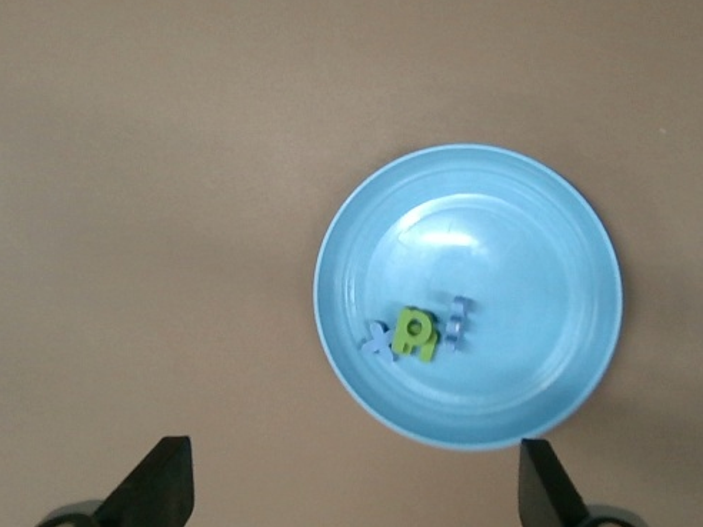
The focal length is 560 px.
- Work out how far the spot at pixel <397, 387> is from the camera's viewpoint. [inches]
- 15.1 in
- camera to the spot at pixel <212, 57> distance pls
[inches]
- 16.7 in
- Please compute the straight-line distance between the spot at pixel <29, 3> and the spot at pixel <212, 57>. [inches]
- 7.0 in
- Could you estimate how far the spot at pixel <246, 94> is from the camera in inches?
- 16.4 in
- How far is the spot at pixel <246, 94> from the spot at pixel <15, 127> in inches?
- 8.5 in
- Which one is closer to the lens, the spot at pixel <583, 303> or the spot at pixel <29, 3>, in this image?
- the spot at pixel <583, 303>
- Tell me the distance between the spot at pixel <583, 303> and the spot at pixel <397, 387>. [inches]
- 5.4 in
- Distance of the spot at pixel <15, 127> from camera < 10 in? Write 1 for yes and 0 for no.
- 0
